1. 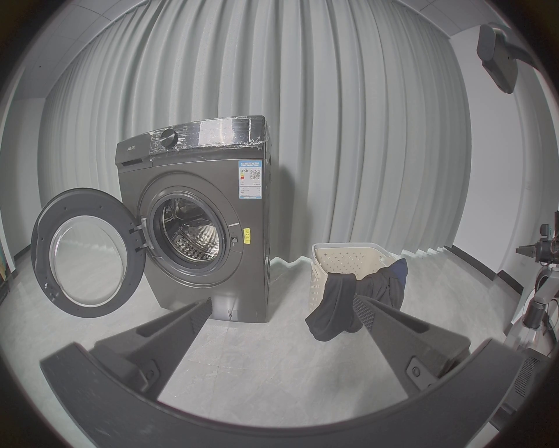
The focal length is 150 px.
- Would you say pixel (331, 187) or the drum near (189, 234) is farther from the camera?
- Pixel (331, 187) is further away.
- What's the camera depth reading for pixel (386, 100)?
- I'd say 74.0 centimetres.
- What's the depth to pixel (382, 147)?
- About 87.0 centimetres from the camera.
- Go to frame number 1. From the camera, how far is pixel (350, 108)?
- It's 80.4 centimetres away.
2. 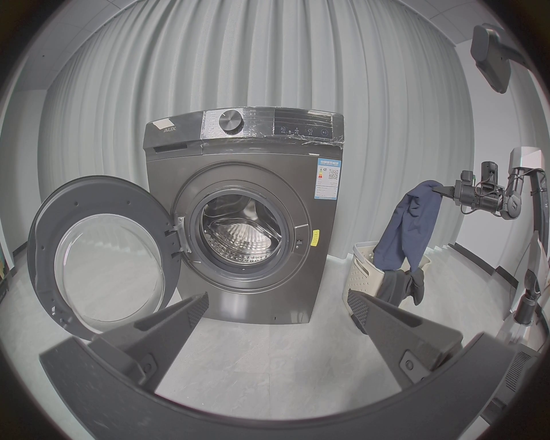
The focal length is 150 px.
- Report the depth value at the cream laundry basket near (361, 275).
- The depth is 58.7 centimetres.
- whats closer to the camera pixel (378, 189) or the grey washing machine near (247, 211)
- Going with the grey washing machine near (247, 211).
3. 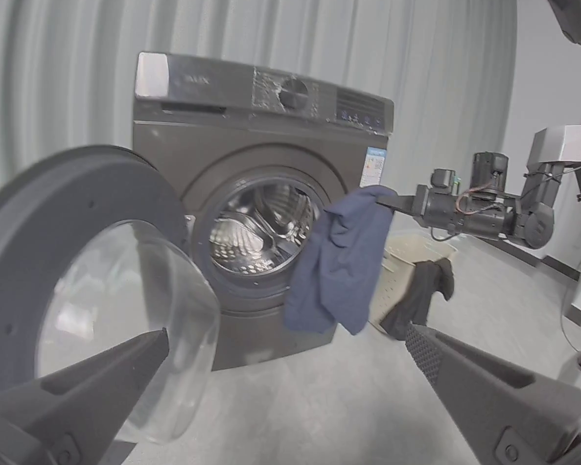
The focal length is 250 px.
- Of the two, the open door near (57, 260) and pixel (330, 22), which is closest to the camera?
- The open door near (57, 260).
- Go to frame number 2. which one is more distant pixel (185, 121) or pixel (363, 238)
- Pixel (363, 238), I'd say.
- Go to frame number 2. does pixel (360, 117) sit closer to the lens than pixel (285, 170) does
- No.
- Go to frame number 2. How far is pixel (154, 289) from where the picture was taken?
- 35.5 centimetres, roughly.
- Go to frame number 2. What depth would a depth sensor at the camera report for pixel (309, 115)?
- It's 32.8 centimetres away.
